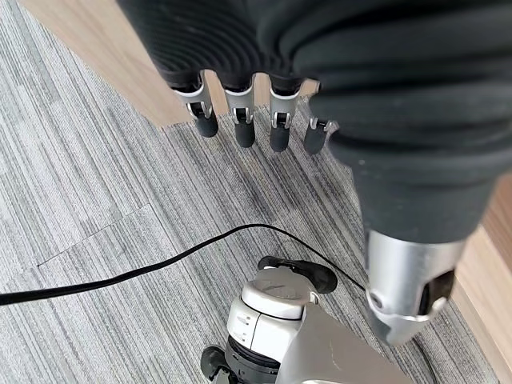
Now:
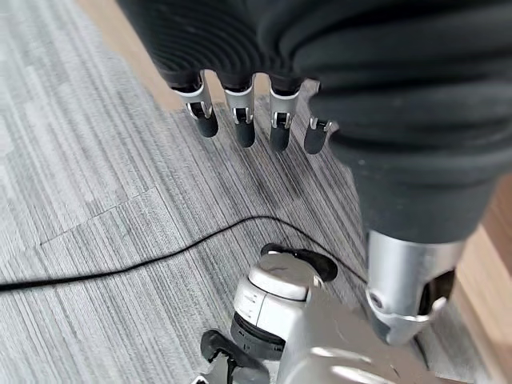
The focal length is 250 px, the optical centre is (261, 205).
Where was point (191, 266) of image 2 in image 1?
[188, 282]
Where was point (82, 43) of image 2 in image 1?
[71, 61]
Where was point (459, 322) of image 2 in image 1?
[464, 329]
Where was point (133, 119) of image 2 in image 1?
[124, 136]
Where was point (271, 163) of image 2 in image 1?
[266, 175]
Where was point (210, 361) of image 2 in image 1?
[211, 378]
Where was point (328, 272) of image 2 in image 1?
[327, 283]
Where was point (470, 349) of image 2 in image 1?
[477, 356]
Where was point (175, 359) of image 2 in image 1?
[176, 377]
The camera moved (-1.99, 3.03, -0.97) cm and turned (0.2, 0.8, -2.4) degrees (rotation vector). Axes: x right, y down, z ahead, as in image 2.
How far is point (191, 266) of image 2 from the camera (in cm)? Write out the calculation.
In image 1: (188, 282)
Lens distortion: small
With the camera's turn undone = (188, 282) rotated by (-0.2, -0.8, 2.4) degrees = (181, 280)
Parallax in y = 280 - 266 = 14 px
Pixels from centre = 280 - 205 = 75 px
Depth = (focal length × move down - pixels from centre × move ahead) / parallax = (250 × 3.03 - 75 × (-0.97)) / 14 = (757.5 - (-72.75)) / 14 = 830.25 / 14 = 59.3 cm
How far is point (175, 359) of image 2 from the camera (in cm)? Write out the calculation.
In image 1: (176, 377)
Lens distortion: small
With the camera's turn undone = (176, 377) rotated by (-0.2, -0.8, 2.4) degrees = (165, 375)
Parallax in y = 375 - 359 = 16 px
Pixels from centre = 375 - 205 = 170 px
Depth = (focal length × move down - pixels from centre × move ahead) / parallax = (250 × 3.03 - 170 × (-0.97)) / 16 = (757.5 - (-164.9)) / 16 = 922.4 / 16 = 57.6 cm
